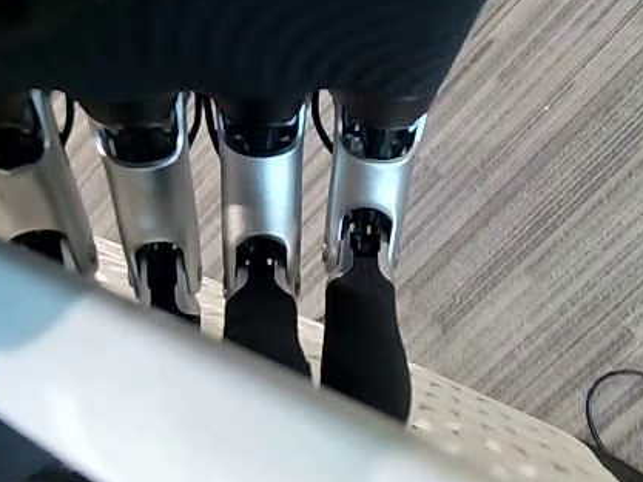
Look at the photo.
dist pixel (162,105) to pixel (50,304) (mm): 42
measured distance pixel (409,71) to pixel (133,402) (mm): 62
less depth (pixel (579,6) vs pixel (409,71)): pixel (409,71)
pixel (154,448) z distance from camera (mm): 63
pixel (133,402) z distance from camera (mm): 66
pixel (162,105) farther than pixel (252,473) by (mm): 34
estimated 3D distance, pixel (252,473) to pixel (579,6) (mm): 914
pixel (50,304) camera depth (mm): 75
